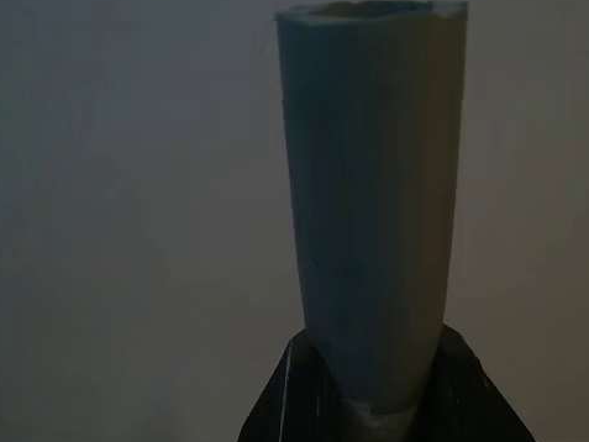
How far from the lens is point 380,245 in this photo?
0.07m

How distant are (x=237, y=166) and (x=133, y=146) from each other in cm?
9.2

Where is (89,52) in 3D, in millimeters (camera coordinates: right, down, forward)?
(-164, -135, 415)

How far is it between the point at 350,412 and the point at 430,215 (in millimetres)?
36

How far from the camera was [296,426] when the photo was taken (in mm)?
67

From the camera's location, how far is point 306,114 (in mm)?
62

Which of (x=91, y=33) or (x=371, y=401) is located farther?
(x=91, y=33)

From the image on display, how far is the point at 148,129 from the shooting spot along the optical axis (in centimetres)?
44.2

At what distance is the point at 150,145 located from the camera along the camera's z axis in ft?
1.47

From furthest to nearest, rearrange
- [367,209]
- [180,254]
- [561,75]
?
[180,254] > [561,75] > [367,209]

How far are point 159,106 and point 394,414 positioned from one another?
0.40 metres

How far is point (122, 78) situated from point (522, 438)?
0.42 metres

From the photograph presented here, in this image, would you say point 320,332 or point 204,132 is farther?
point 204,132

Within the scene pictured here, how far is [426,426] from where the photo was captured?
81 millimetres

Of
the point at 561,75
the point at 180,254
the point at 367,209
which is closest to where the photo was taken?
the point at 367,209

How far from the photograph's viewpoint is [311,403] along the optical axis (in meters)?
0.07

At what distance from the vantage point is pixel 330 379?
7.8 cm

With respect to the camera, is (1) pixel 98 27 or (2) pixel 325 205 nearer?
(2) pixel 325 205

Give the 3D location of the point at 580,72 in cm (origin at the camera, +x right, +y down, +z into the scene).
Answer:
(23.8, -12.4, 40.2)

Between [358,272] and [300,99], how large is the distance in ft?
0.08

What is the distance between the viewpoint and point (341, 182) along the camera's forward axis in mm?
62

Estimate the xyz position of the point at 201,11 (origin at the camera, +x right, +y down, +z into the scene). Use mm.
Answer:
(-71, -161, 394)

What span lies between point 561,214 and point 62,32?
1.518 feet
